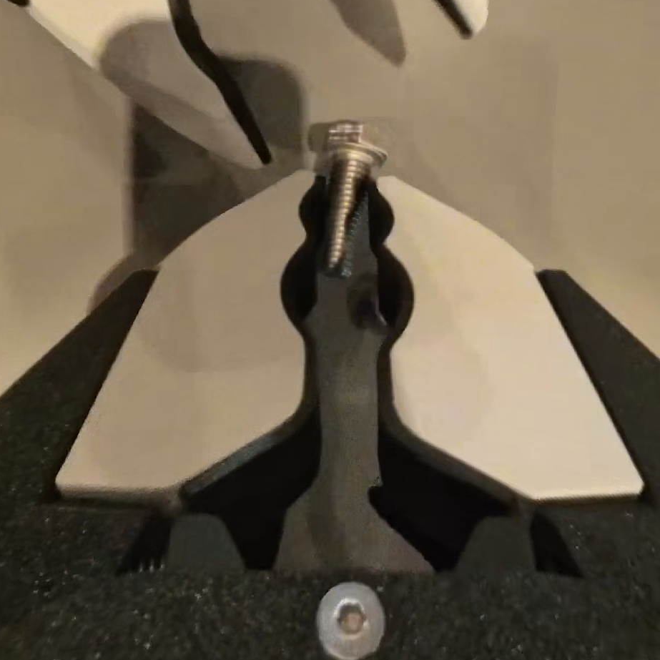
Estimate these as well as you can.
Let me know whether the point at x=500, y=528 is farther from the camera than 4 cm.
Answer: yes
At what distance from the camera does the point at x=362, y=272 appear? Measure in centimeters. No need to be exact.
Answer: 17 cm
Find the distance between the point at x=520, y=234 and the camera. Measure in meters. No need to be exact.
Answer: 0.19 m
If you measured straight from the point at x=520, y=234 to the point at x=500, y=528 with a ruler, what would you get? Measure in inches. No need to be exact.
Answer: 6 in
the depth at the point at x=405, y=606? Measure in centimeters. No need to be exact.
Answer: 5 cm
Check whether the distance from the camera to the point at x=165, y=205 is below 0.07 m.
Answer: no
